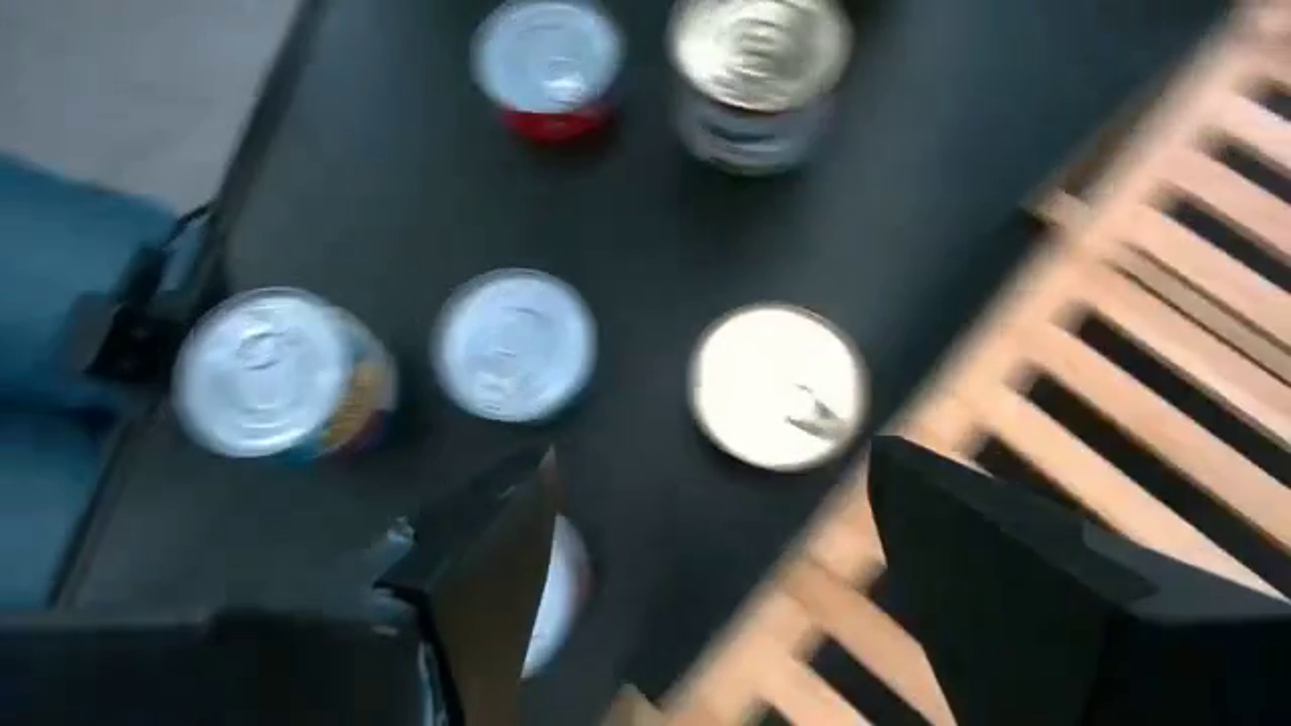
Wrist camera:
Q: Judging by the image, how wide do you think the white-lidded tin is, in millimetres?
A: 89 mm
Q: Tell me the distance from the viewpoint to the white-lidded tin. In millimetres, please.
A: 339 mm
Q: How far is the slats from where the picture was taken, in millimetres?
A: 213 mm
